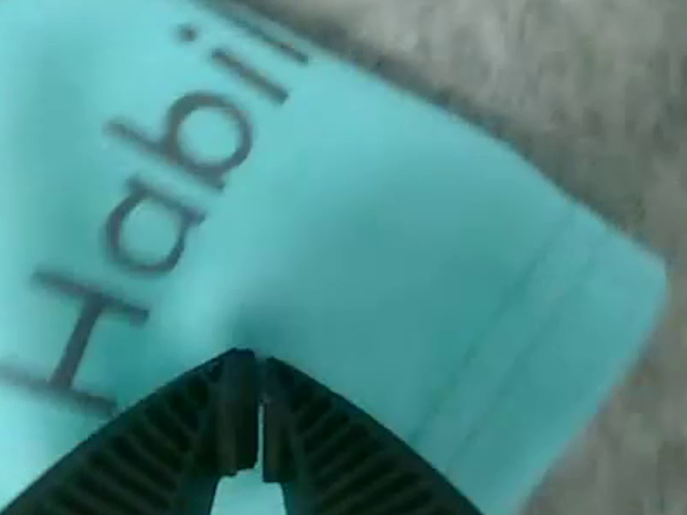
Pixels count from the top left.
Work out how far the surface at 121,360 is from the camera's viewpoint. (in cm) Close to 12.9cm.
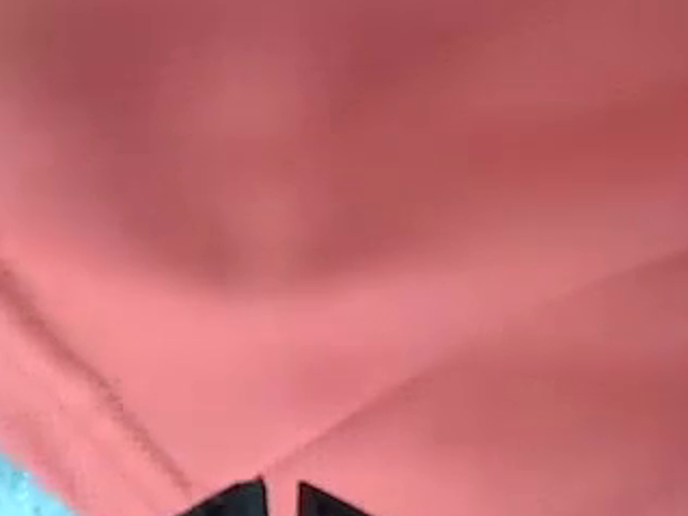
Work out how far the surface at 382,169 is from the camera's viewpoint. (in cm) Close to 14.5cm.
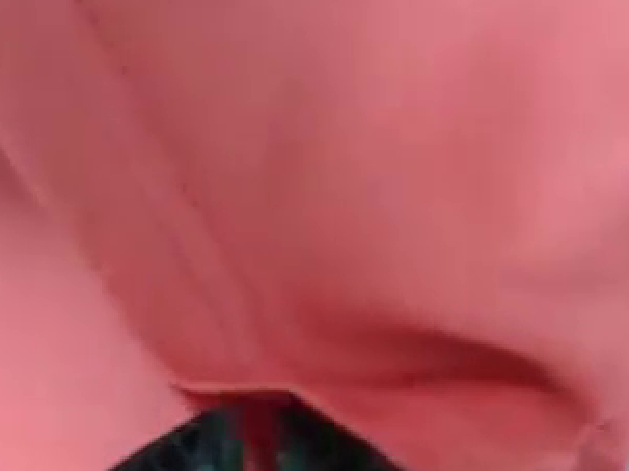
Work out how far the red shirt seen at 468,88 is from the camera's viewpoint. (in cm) Close to 12.3cm.
